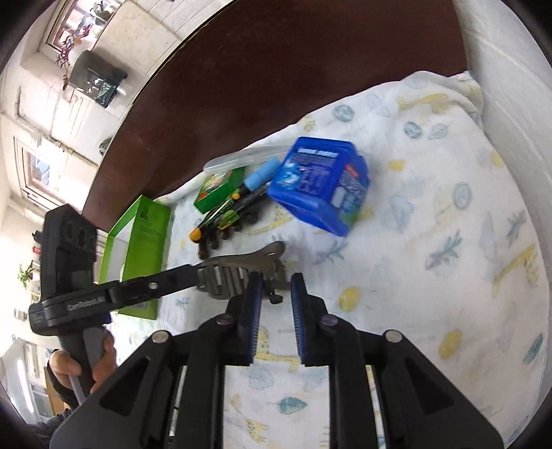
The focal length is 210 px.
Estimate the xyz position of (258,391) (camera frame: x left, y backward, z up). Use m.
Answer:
(0.016, -0.142, -0.143)

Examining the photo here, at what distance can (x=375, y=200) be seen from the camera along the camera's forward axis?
0.152 metres

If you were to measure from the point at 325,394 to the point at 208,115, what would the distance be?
28.9 cm

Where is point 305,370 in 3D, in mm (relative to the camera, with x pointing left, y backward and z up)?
(-21, -131, -108)

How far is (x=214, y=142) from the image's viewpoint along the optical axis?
0.247m

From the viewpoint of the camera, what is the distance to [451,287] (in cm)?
9.8

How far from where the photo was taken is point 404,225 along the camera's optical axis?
13.3 cm

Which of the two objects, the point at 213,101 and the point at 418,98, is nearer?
the point at 418,98

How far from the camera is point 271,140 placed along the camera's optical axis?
0.229m

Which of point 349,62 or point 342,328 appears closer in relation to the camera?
point 342,328

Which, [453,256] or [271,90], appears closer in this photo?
[453,256]

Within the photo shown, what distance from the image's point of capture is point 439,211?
0.119 m

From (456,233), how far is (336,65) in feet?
0.586

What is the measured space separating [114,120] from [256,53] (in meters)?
0.924

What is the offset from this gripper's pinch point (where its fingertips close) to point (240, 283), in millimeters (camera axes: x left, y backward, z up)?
(26, -10, -3)

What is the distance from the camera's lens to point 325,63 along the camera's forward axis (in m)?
0.153

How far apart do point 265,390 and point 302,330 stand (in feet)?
0.389

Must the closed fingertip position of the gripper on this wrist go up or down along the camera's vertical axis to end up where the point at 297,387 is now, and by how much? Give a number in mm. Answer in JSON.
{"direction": "down", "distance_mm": 87}

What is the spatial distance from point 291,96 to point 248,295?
19.4 centimetres

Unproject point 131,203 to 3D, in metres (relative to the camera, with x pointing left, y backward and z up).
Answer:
(0.315, -0.379, 0.048)

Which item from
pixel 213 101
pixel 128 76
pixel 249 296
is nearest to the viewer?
pixel 249 296

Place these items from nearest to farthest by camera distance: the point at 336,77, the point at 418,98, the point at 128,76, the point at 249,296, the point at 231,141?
the point at 249,296 < the point at 418,98 < the point at 336,77 < the point at 231,141 < the point at 128,76

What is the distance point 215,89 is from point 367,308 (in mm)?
240

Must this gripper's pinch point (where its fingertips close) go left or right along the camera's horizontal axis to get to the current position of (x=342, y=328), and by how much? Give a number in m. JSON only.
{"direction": "right", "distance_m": 0.024}

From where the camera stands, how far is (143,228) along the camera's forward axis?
29.7 cm

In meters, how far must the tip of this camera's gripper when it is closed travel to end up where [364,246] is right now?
0.068

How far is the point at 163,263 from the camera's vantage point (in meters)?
0.305
